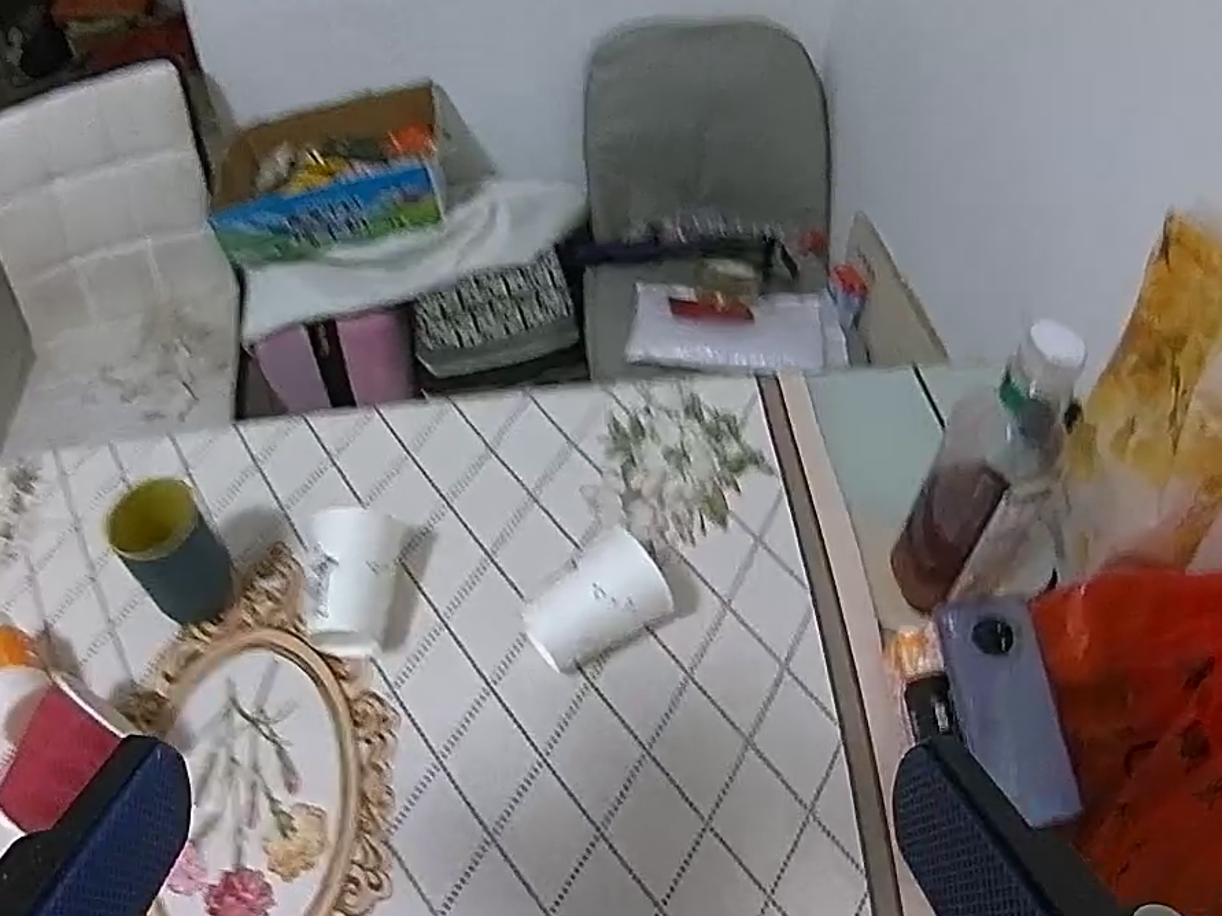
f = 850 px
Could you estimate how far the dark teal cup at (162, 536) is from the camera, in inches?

23.3 inches

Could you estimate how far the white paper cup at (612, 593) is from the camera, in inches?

22.4 inches

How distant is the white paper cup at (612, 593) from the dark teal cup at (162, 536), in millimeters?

335 millimeters

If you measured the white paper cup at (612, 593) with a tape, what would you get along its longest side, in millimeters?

104 millimeters

